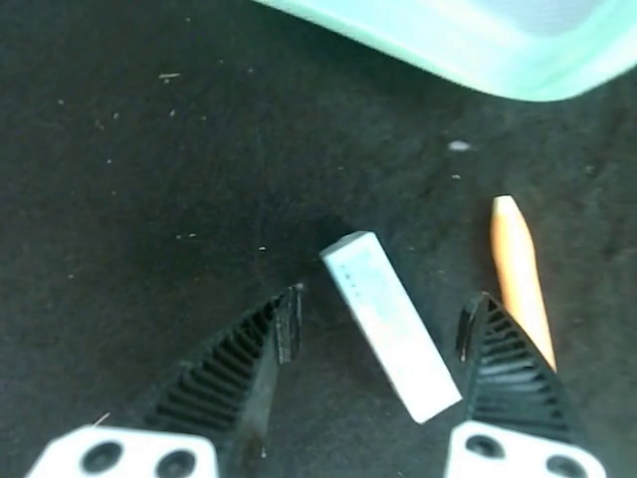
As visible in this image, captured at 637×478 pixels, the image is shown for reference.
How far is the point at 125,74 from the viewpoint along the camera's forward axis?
0.161m

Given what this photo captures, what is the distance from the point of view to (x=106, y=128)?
16.1 cm

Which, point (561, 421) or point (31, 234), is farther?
point (31, 234)

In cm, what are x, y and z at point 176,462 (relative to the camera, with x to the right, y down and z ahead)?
(-2.2, 3.8, 7.4)

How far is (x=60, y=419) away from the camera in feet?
0.523

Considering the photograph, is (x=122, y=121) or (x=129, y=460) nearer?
(x=129, y=460)

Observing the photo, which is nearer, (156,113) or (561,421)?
(561,421)

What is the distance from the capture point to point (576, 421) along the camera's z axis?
0.082 m

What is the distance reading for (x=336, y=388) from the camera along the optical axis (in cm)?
16.9

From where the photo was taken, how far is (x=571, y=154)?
0.590ft

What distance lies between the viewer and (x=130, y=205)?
16.2 centimetres

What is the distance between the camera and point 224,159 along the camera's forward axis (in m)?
0.165

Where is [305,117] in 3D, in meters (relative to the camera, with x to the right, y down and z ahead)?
(-0.003, -0.043, 0.168)

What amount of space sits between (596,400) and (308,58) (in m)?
0.175

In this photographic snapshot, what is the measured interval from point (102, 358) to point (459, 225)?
0.462 feet

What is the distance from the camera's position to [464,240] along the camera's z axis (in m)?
0.175

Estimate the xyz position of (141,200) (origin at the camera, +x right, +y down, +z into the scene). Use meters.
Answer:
(-0.062, -0.011, 0.163)

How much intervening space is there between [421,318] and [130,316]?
0.107 metres

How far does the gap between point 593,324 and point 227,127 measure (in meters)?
0.162

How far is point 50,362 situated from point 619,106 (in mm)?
238

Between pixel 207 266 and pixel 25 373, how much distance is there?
0.240 feet
